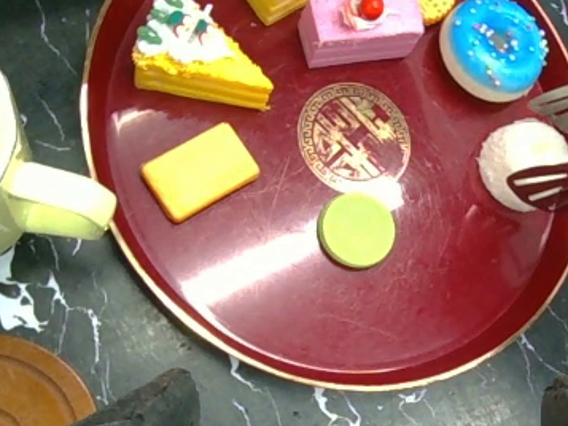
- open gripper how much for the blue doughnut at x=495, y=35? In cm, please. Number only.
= 6.6
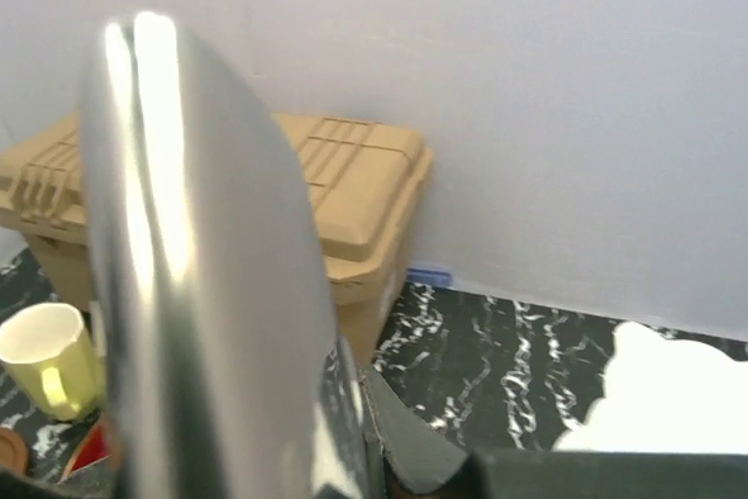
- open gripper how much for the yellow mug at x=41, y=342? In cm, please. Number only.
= 7.9
